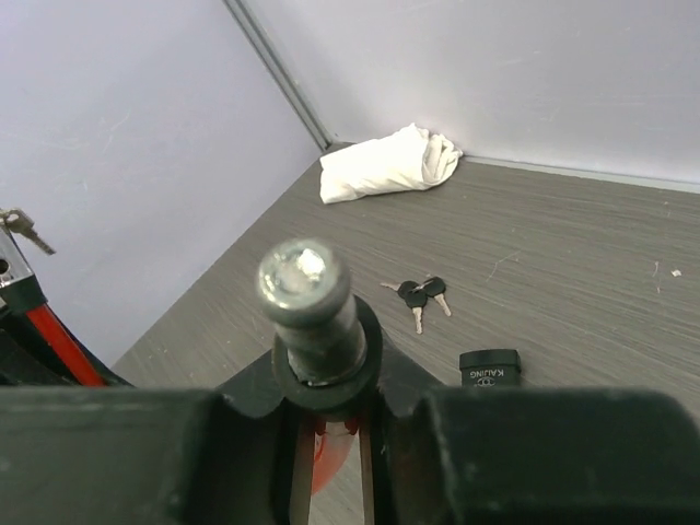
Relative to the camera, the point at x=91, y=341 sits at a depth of 83.9 cm.
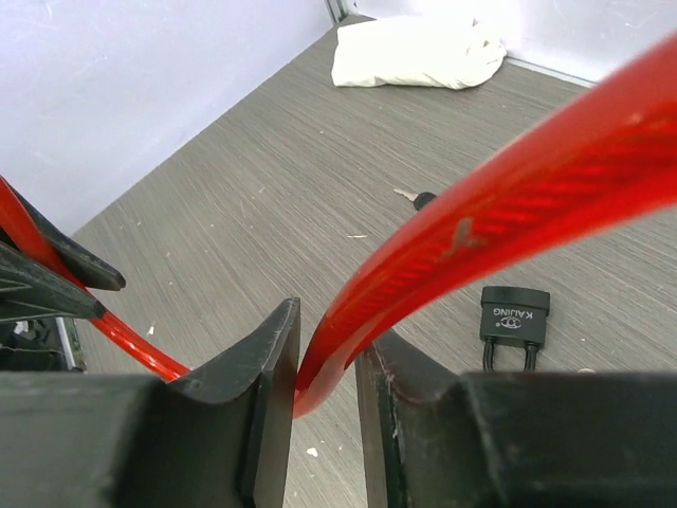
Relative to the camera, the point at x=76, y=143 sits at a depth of 70.3 cm.
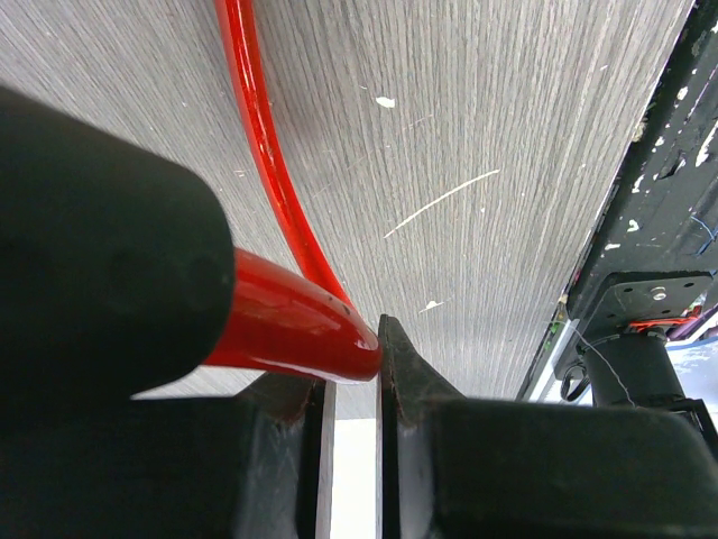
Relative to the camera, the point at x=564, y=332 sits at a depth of 39.0 cm.
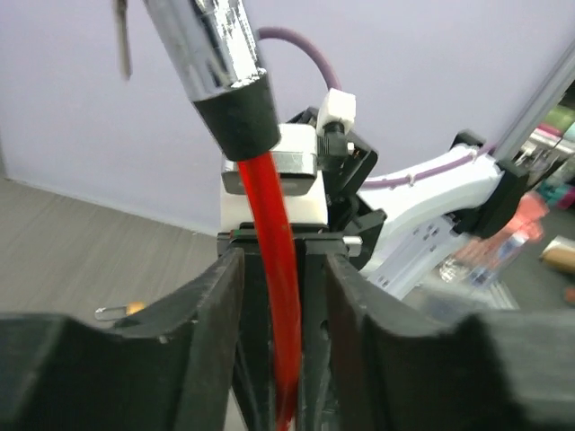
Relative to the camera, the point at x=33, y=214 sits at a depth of 69.4 cm.
